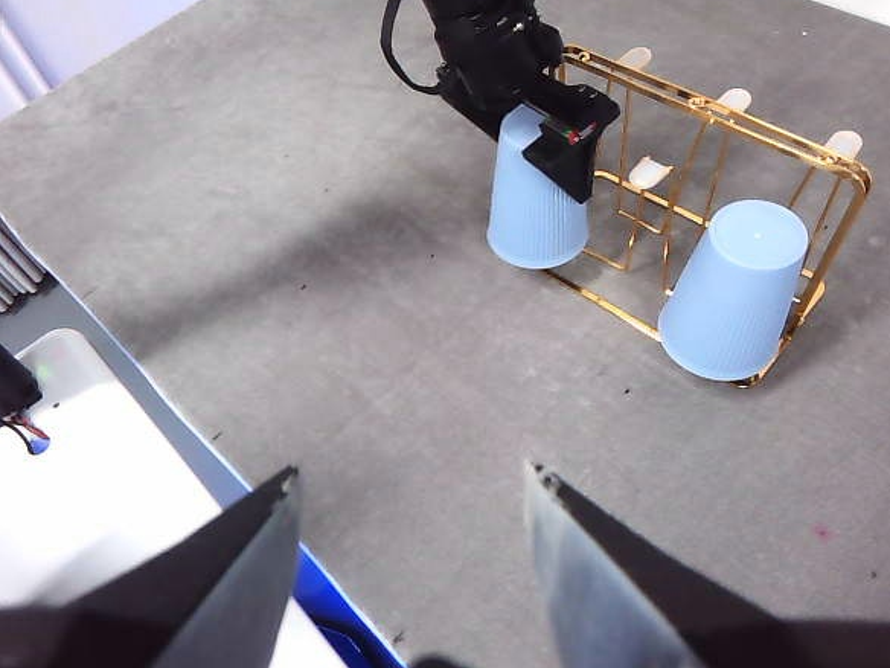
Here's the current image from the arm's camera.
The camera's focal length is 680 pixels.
How far does the ribbed blue cup at pixel (723, 321) sit to either side of the jaws? Measured left/right from the fingertips, the ribbed blue cup at pixel (723, 321) sits 7.5 inches right.
Distance from the jaw tips to the ribbed blue cup at pixel (723, 321) along the approach axis? The approach-axis offset between the TCP and the ribbed blue cup at pixel (723, 321) is 12.4 inches.
